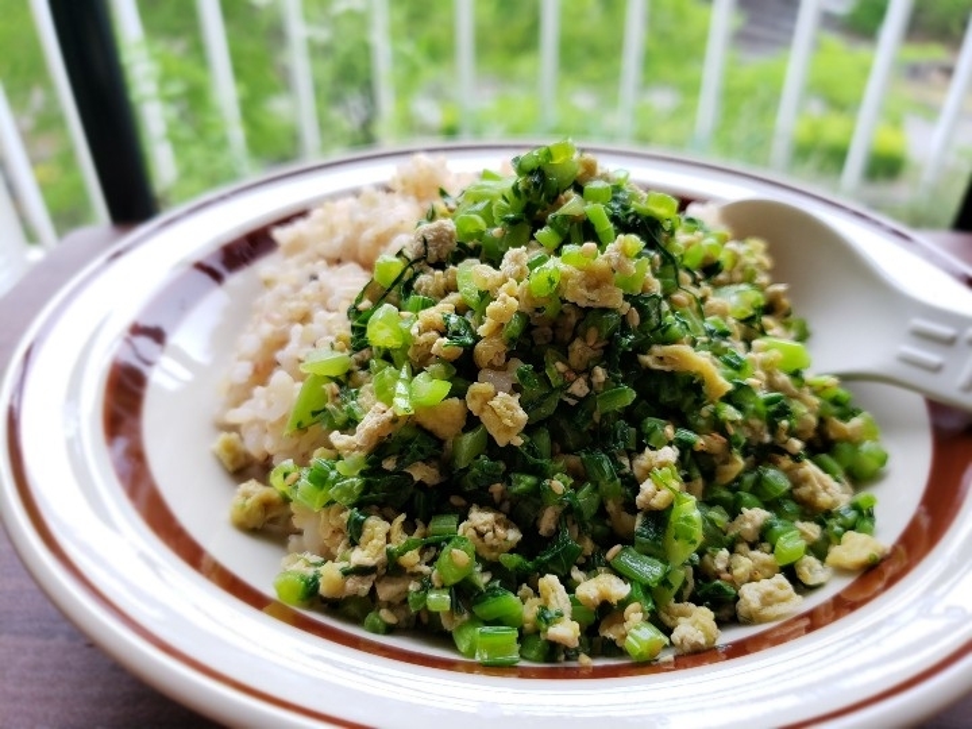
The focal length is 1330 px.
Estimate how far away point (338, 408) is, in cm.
30.4
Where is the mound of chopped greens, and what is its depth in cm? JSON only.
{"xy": [573, 432], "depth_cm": 29.3}
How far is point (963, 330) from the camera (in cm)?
32.0
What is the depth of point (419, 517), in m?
0.289
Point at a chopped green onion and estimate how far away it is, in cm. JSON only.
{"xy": [683, 528], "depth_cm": 27.9}
